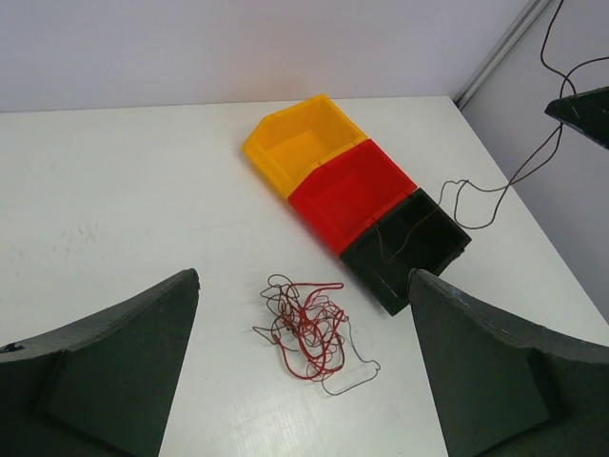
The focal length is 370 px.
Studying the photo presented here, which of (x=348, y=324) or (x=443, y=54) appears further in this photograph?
(x=443, y=54)

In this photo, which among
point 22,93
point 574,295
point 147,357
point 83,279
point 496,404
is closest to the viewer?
point 496,404

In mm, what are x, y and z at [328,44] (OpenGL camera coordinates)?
(39, 337, -658)

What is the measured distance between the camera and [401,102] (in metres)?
0.852

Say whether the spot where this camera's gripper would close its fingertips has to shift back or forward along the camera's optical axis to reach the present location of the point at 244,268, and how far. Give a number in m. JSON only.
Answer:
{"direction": "forward", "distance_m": 0.393}

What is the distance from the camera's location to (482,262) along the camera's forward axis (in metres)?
0.684

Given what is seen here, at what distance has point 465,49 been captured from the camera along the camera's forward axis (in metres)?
0.799

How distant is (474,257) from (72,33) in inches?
28.32

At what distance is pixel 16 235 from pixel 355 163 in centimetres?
51.1

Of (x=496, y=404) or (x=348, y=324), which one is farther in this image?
(x=348, y=324)

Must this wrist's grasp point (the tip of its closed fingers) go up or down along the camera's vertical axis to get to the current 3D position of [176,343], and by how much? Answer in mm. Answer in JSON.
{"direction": "down", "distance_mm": 19}

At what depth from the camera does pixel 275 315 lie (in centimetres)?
52.1

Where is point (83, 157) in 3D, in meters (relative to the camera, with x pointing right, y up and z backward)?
(-0.335, 0.115, -0.554)

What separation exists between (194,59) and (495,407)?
0.638m

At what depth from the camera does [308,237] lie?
1.970 ft

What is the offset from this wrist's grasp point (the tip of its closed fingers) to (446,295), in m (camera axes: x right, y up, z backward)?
(0.043, -0.001, 0.038)

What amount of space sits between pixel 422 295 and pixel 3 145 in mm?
635

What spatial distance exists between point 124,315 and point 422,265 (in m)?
0.592

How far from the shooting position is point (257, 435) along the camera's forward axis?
1.452 ft

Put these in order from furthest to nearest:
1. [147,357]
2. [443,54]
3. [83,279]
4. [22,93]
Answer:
[443,54], [22,93], [83,279], [147,357]

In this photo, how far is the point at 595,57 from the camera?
2.244 feet

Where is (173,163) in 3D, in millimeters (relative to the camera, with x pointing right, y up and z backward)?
(-213, 113, -595)

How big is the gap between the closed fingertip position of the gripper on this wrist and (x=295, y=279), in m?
0.411

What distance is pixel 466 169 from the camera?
2.638 feet

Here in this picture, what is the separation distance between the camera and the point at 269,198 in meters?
0.616

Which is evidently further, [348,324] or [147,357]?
[348,324]

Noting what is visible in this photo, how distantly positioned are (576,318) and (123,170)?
825 mm
